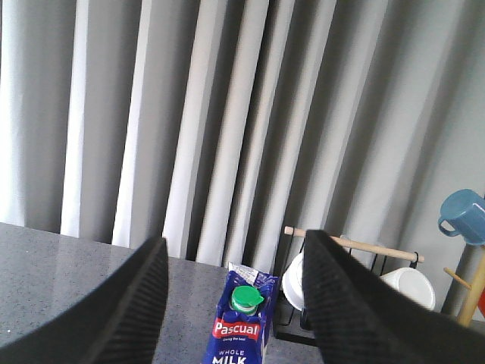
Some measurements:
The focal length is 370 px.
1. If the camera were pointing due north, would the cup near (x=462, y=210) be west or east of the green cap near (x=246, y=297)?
east
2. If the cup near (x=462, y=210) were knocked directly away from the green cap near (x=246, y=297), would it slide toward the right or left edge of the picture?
right
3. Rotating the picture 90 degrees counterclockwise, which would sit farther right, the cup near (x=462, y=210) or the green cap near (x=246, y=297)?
the green cap
